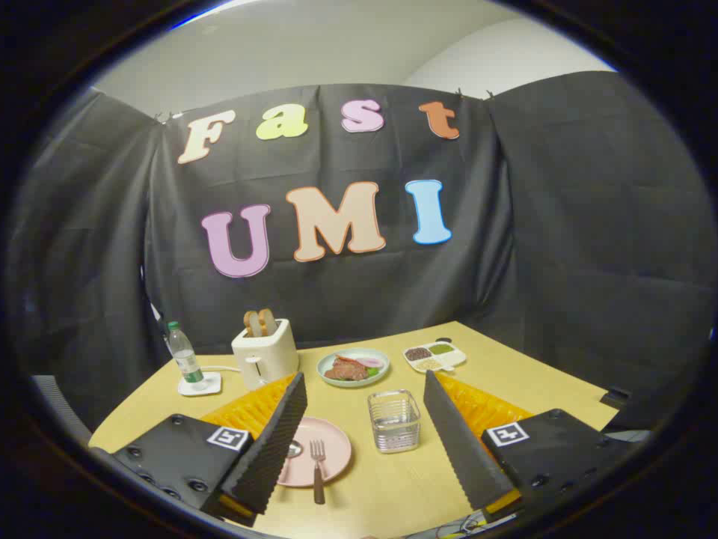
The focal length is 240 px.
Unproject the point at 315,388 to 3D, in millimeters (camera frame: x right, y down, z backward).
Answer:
(-112, 339, -536)

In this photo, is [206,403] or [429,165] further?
[429,165]

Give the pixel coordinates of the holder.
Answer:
(394, 421)

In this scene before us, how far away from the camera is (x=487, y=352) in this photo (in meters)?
0.591

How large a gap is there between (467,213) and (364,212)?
1.384ft

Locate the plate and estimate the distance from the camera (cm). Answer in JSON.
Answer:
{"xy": [333, 450], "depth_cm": 30.3}

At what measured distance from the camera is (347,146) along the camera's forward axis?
0.859m

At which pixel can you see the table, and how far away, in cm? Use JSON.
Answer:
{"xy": [521, 374], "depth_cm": 44.0}

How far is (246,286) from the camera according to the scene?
2.824 ft

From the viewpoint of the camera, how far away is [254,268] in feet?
2.822

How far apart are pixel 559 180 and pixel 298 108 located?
3.630 feet

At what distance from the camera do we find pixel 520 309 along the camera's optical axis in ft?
2.853

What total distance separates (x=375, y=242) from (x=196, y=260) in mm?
716

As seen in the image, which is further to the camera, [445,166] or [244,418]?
[445,166]

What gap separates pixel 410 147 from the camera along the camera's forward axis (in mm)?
886

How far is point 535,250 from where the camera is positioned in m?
0.793

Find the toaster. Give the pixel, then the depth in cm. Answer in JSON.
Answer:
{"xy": [265, 352], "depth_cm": 50.3}

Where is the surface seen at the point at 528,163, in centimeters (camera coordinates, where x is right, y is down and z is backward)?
(69.2, -51.7, -74.0)

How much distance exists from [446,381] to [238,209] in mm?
938

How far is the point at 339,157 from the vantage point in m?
0.860

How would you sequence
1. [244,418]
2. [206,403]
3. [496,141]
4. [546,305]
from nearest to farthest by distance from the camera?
[244,418] < [206,403] < [546,305] < [496,141]

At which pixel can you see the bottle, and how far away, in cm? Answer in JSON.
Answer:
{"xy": [185, 358], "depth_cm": 48.2}
